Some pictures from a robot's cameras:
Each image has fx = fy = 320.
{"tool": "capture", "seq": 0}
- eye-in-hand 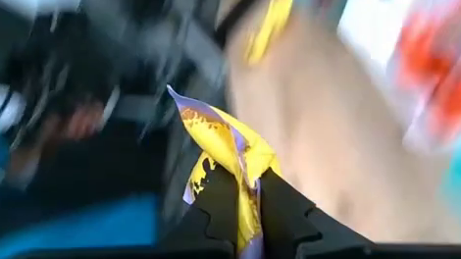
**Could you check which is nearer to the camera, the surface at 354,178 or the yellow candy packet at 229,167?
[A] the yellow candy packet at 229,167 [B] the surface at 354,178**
A

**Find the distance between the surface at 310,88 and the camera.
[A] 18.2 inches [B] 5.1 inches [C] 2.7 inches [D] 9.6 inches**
A

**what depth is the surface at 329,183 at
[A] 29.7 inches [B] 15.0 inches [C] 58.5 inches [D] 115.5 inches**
B

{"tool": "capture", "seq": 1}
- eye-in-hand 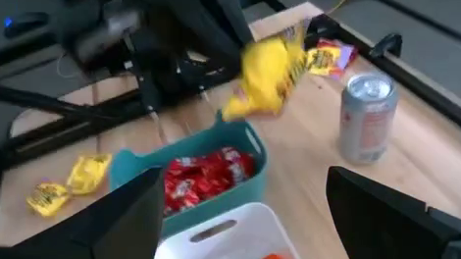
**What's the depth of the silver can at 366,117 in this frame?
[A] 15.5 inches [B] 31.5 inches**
A

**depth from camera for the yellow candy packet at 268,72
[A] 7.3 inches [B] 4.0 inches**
A

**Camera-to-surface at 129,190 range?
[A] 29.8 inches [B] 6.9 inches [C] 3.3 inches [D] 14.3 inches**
C

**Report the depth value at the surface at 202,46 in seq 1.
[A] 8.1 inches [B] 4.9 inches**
A

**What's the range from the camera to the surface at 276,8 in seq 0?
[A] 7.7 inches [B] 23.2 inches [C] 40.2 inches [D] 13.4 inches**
B

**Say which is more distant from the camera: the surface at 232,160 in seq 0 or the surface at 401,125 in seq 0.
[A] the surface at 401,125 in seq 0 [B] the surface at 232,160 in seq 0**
A

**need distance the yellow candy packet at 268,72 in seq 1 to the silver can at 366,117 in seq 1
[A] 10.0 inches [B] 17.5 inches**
A

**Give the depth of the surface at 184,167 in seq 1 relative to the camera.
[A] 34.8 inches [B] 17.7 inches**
B

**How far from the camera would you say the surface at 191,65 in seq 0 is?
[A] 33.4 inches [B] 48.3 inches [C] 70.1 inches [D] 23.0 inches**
A

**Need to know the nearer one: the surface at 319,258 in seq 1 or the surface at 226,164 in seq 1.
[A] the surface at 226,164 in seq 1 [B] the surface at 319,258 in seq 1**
B

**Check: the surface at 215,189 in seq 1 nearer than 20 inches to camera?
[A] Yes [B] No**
A

